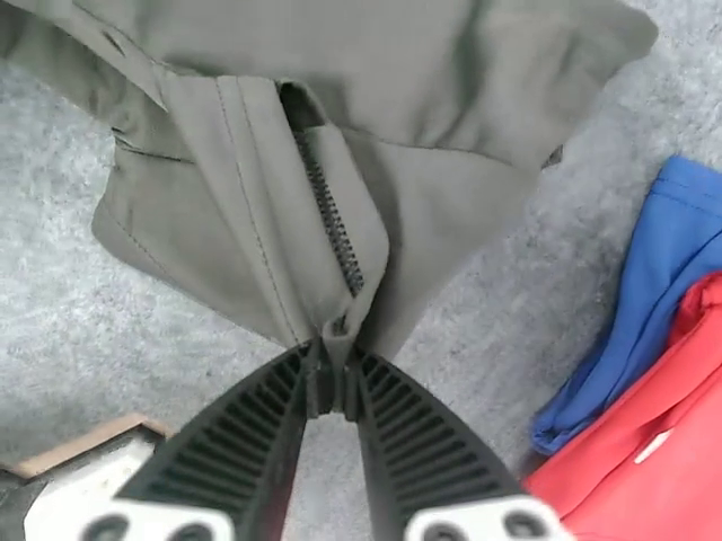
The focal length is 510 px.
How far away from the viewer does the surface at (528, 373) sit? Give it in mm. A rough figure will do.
258
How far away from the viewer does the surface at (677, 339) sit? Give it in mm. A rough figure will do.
213
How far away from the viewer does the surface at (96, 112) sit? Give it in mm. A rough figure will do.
204
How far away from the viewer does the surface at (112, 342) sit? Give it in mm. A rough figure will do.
228
